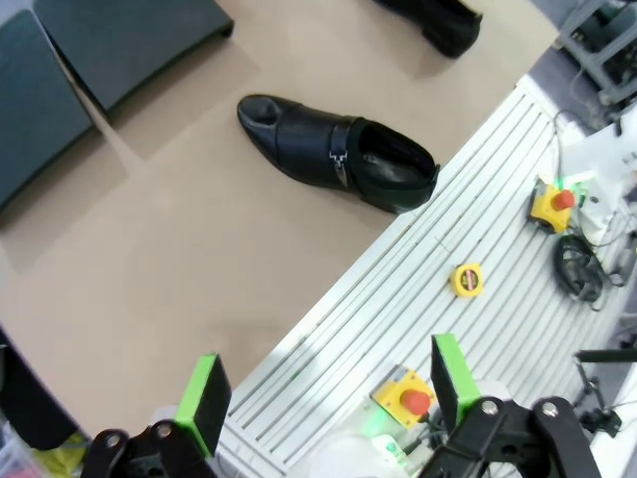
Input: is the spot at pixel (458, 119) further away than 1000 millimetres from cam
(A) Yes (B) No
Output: (B)
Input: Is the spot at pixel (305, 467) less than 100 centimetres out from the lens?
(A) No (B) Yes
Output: (B)
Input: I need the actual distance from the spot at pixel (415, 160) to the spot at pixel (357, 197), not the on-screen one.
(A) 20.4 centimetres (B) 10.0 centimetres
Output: (B)
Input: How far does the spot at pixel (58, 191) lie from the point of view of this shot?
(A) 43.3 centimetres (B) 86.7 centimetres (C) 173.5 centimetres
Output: (A)
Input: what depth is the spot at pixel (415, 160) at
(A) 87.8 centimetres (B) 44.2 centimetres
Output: (B)
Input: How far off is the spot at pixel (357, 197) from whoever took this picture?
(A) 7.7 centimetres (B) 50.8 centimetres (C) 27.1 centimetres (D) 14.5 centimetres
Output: (B)
